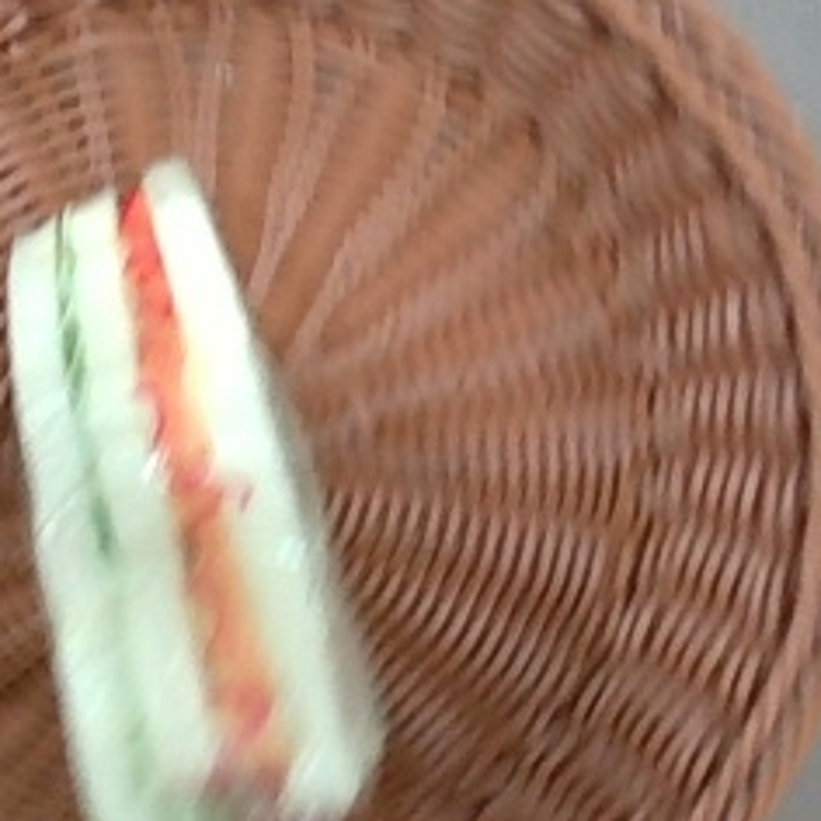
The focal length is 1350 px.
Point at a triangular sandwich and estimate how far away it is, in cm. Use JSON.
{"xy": [172, 547], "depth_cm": 24.7}
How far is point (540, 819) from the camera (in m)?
0.331
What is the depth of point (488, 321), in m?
0.325
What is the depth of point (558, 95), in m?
0.299
